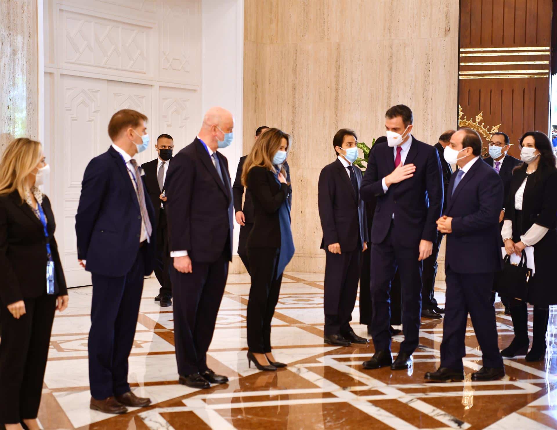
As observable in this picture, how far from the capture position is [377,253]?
4.21m

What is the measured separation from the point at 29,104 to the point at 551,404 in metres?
4.67

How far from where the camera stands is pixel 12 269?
2.81 meters

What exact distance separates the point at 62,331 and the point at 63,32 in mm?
3573

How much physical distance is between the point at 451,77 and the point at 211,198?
17.5 ft

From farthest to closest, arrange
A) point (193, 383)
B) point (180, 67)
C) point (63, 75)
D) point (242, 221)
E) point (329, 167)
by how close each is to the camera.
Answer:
1. point (180, 67)
2. point (63, 75)
3. point (242, 221)
4. point (329, 167)
5. point (193, 383)

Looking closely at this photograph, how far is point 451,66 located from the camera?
318 inches

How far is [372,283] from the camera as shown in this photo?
4250mm

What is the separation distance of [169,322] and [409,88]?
15.0 ft

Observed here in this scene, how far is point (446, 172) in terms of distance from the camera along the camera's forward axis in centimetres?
618

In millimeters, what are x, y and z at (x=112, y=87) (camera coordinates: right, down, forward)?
(-2011, -1544, 7715)

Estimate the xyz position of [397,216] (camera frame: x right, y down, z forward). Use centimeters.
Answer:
(77, 1, 410)

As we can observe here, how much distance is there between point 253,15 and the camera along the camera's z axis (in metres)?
8.67

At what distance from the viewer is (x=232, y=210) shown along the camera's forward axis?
154 inches

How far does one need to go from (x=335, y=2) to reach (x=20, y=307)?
6863mm

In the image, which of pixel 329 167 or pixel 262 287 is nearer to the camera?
pixel 262 287

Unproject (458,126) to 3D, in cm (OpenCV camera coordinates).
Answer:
(224, -110, 790)

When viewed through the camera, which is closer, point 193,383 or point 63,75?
point 193,383

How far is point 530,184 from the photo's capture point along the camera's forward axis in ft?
14.4

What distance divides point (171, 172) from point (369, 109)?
206 inches

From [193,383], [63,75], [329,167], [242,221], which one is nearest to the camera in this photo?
[193,383]

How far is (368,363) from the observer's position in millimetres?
4238

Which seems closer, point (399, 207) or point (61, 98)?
point (399, 207)
